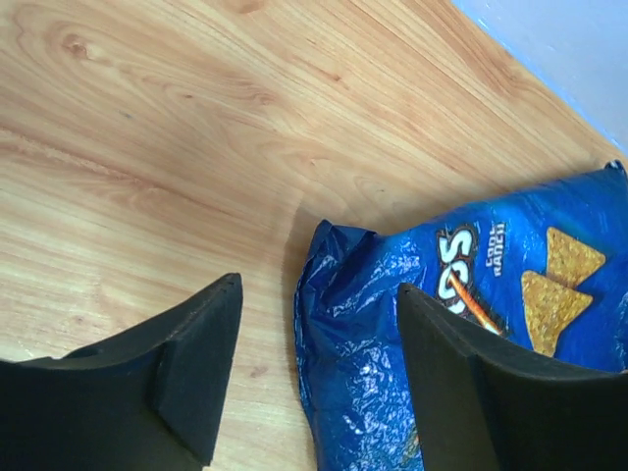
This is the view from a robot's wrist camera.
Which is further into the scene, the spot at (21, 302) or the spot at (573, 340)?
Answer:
the spot at (573, 340)
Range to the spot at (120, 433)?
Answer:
6.4 cm
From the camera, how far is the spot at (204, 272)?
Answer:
19.6 cm
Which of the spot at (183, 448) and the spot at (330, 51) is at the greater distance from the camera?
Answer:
the spot at (330, 51)
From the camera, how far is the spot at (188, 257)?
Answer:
19.2 cm
